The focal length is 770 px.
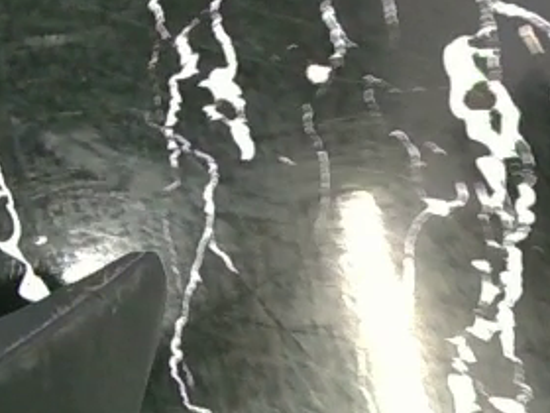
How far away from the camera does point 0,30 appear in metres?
0.198

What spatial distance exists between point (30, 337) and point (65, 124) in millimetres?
106

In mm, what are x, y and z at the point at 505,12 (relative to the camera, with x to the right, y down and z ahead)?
(83, -70, 265)

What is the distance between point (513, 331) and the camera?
0.823 feet

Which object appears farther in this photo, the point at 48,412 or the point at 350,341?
the point at 350,341

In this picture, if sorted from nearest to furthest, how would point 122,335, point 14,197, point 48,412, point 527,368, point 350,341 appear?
point 48,412 < point 122,335 < point 14,197 < point 350,341 < point 527,368

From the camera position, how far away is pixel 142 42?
211 millimetres

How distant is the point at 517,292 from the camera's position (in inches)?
9.98

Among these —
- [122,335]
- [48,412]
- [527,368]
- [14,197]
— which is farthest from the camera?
[527,368]

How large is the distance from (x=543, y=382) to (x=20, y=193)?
6.88 inches

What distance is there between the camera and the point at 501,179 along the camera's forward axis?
0.256 meters

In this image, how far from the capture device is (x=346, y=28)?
237mm

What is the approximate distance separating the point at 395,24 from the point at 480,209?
67 mm

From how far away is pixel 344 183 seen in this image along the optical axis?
23.1cm

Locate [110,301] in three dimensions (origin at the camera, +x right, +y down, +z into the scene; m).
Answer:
(-0.025, 0.015, 0.127)

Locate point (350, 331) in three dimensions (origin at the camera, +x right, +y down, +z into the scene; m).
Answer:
(0.023, 0.037, 0.226)

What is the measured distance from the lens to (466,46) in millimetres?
256

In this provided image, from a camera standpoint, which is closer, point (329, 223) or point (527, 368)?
point (329, 223)

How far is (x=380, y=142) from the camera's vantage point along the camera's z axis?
0.779 ft

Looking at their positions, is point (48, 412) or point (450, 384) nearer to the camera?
point (48, 412)

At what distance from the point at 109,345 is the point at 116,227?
8.0cm

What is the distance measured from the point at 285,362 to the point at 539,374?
9.4 cm

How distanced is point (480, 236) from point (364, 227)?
0.045 meters
